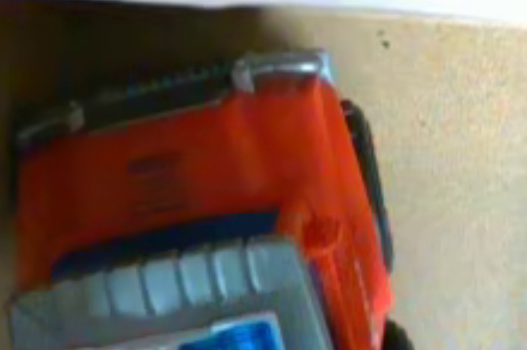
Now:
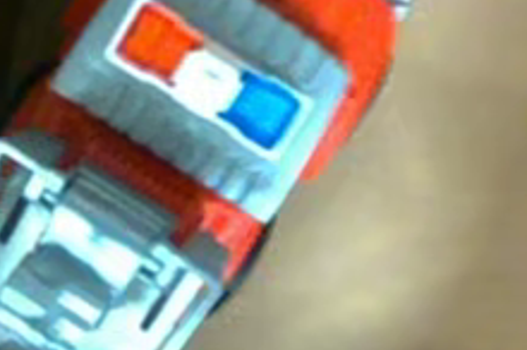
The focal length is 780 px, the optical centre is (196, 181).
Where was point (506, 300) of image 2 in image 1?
out of view
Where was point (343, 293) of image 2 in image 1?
out of view
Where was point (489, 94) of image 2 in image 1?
out of view
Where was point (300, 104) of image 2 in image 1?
moved
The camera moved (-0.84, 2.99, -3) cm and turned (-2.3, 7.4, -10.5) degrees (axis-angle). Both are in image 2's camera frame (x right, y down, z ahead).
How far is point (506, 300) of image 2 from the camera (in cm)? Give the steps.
Same point in image 1: out of view, so can't triangulate
Depth by eye ≈ 20.0 cm
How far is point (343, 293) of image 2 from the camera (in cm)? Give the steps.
Same point in image 1: out of view, so can't triangulate
Depth by eye ≈ 20.1 cm
